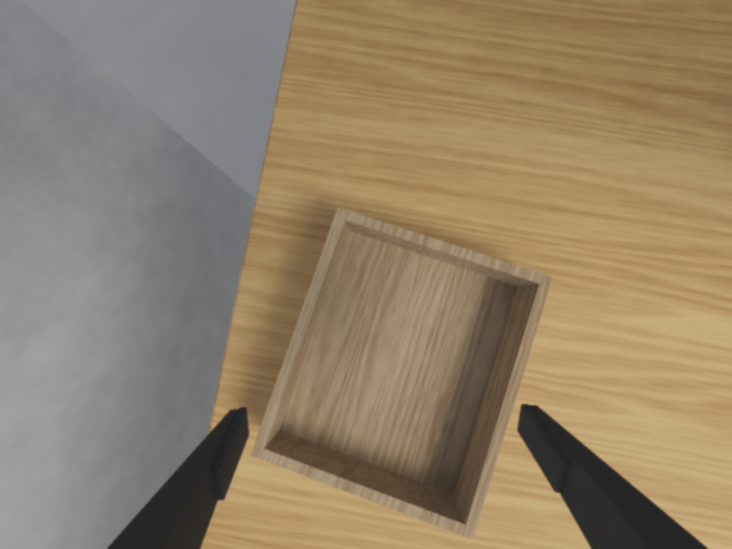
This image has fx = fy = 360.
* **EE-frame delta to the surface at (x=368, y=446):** Left: 3 mm, down: 62 mm, forward: 55 mm
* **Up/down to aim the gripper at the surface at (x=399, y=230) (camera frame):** Up
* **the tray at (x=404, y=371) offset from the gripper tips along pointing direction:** 68 mm
